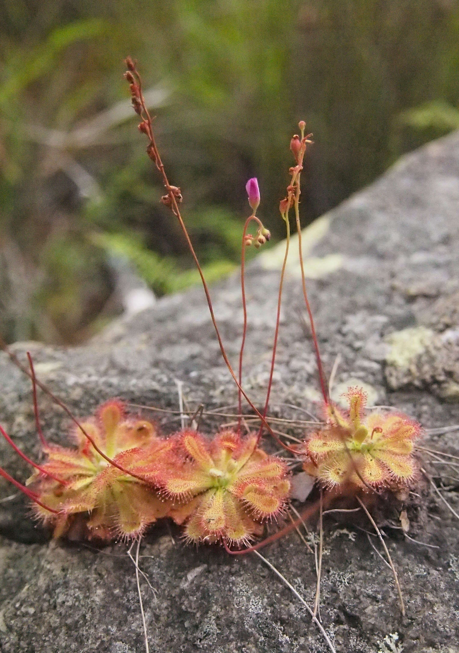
Tell me how long the tall flowering stem near column 174, row 208 is, end to end. In millimeters, please. No need to be exact. Answer in a sentence.
Answer:
The estimated length of the tall flowering stem near column 174, row 208 is 90 millimetres.
I'd like the distance from the camera to the tall flowering stem near column 174, row 208. In millimeters, please. No need to be exact. Answer in a sentence.
Answer:
In this image, the depth of the tall flowering stem near column 174, row 208 is roughly 156 millimetres.
How much distance separates the camera from the carnivorous plant rosette near column 100, row 480 in millimeters? No need to be exact. Answer in a sentence.
Answer:
Relative to the camera, the carnivorous plant rosette near column 100, row 480 sits at a depth of 168 millimetres.
How wide do my fingers need to spread to hold the carnivorous plant rosette near column 100, row 480 in millimeters? No need to be exact. Answer in a sentence.
Answer:
A grasp on the carnivorous plant rosette near column 100, row 480 requires a jaw opening of about 34 millimetres.
